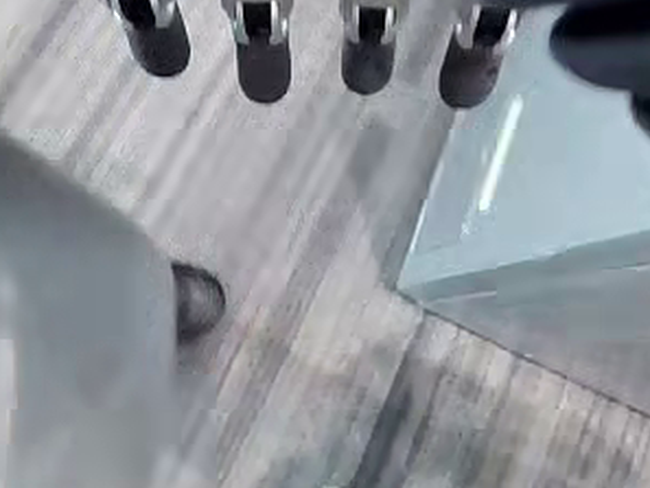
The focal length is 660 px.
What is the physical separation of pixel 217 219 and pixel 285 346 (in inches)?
4.66

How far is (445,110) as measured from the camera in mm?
612

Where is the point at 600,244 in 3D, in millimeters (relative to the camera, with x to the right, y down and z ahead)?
(136, 0, 320)

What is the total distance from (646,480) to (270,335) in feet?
1.212

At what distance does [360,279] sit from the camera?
576mm

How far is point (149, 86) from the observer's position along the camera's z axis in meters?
0.558

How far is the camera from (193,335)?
21.42 inches

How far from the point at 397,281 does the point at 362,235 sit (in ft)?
0.166

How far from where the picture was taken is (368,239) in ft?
1.908

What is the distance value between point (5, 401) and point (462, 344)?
44.4cm

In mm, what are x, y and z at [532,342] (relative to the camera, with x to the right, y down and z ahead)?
(170, 80, 540)

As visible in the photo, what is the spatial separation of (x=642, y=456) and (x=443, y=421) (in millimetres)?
199

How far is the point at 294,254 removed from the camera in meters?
0.567

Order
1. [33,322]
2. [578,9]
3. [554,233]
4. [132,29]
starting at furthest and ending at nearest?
1. [554,233]
2. [33,322]
3. [132,29]
4. [578,9]

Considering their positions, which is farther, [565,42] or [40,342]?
[40,342]

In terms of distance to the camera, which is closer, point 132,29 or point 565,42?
point 565,42

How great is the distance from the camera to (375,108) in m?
0.599

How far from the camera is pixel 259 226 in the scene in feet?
1.849

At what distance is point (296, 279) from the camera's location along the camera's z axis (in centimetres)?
56.5

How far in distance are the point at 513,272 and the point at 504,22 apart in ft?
0.957

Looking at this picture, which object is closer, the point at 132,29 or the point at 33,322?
the point at 132,29

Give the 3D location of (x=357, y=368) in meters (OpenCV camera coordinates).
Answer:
(0.028, 0.103, 0.566)

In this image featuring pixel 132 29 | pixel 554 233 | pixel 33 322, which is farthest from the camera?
pixel 554 233
